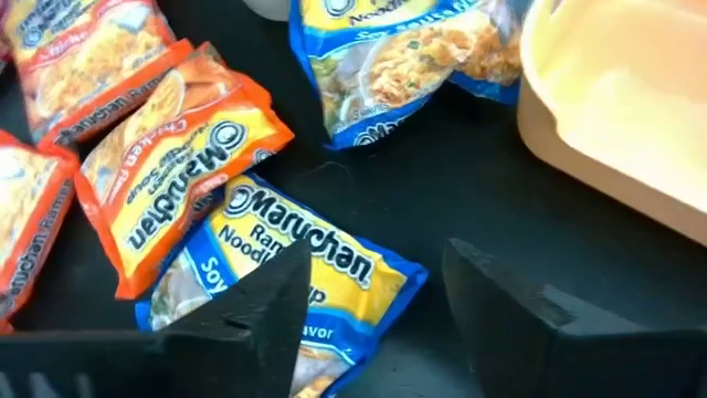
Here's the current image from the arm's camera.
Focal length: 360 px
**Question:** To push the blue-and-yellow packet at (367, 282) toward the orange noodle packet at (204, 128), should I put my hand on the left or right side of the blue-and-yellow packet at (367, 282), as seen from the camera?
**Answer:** right

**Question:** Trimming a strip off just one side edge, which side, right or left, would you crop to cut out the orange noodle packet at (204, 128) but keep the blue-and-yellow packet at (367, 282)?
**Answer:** left

